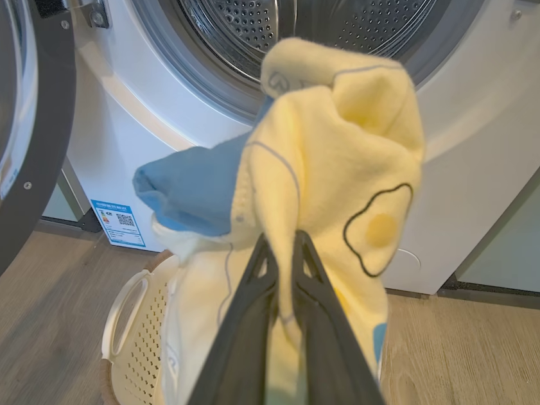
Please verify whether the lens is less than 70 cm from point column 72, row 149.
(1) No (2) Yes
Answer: 2
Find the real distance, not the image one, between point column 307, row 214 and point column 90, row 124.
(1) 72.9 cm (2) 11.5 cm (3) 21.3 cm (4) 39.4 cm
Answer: 4
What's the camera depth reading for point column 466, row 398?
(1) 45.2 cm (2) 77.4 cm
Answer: 1
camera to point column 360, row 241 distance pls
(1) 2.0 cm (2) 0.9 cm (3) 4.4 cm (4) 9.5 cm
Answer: 4
